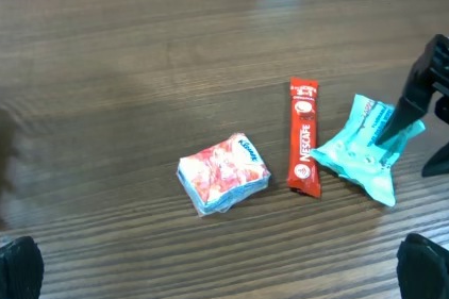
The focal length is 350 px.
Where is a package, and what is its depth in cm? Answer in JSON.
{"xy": [223, 173], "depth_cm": 30.3}
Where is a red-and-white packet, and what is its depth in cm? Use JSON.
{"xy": [303, 176], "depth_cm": 32.3}
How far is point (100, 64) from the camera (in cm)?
41.8
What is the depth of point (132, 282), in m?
0.272
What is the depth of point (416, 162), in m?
0.360
